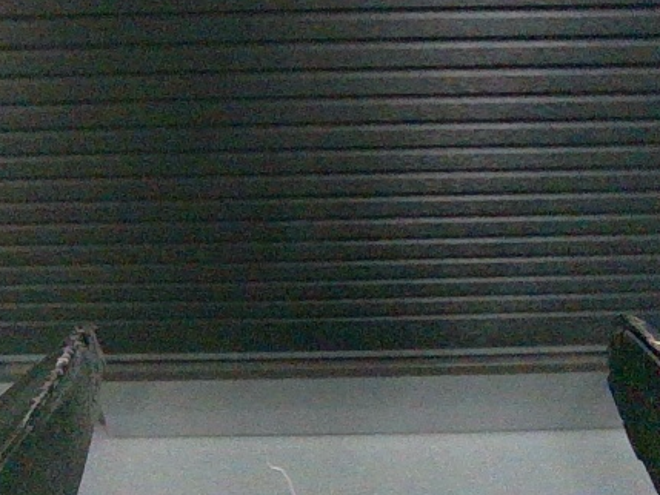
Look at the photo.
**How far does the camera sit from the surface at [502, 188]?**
Looks like 533 millimeters.

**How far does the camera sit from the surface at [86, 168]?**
Looks like 507 millimeters.

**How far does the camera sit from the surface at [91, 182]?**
Looks like 515 millimeters.

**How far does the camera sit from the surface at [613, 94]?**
Looks like 491 millimeters.

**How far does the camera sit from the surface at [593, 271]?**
Looks like 587 millimeters.

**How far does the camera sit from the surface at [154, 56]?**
Looks like 459 millimeters.

